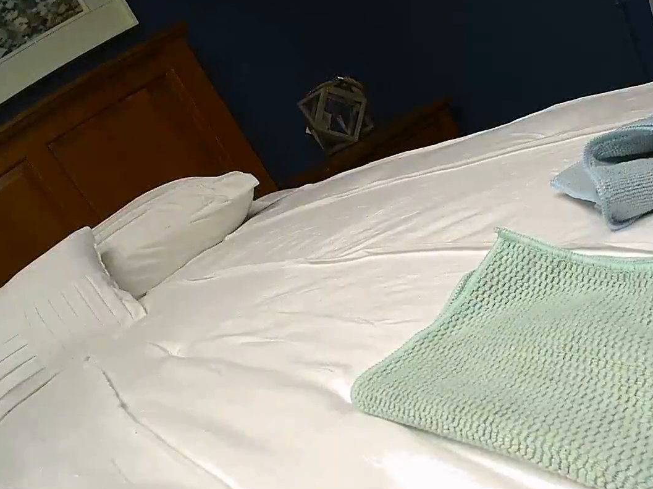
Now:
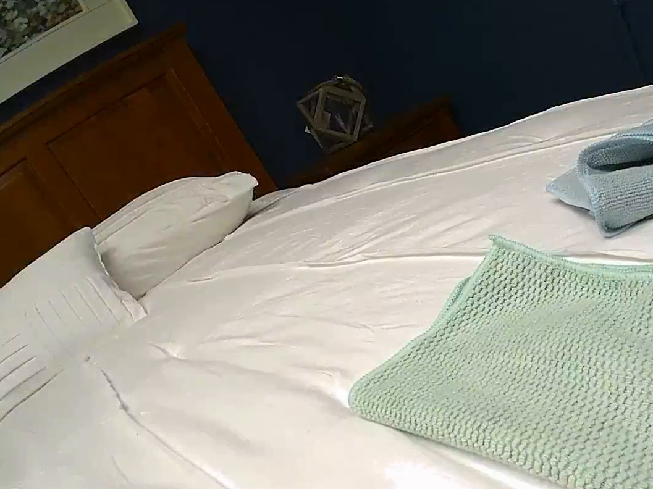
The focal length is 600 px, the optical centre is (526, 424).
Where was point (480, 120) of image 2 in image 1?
[482, 120]
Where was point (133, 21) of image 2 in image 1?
[133, 22]
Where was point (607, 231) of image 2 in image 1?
[614, 224]
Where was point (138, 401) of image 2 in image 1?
[138, 400]
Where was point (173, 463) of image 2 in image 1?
[173, 461]
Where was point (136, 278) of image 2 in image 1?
[137, 277]
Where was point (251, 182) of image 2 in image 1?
[252, 182]
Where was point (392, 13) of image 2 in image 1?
[393, 13]
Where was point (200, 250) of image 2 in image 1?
[201, 250]
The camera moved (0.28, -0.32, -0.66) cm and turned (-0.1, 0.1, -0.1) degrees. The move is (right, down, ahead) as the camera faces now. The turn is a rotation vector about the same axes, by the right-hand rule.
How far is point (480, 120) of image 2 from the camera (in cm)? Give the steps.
Match in image 1: (482, 120)
Lens distortion: too large to triangulate
Depth ≈ 181.5 cm
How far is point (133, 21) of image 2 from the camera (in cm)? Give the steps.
Match in image 1: (133, 22)
Lens distortion: too large to triangulate
Depth ≈ 159.3 cm
